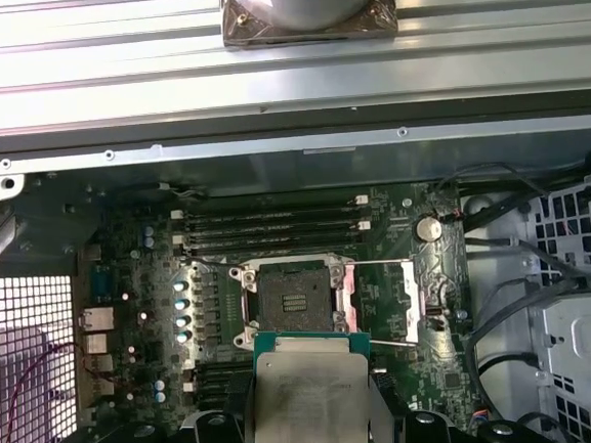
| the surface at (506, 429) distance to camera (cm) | 11 |
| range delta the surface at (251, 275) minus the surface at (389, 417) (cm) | 21 |
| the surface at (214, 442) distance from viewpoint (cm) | 9 |
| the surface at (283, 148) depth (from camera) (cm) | 19 |
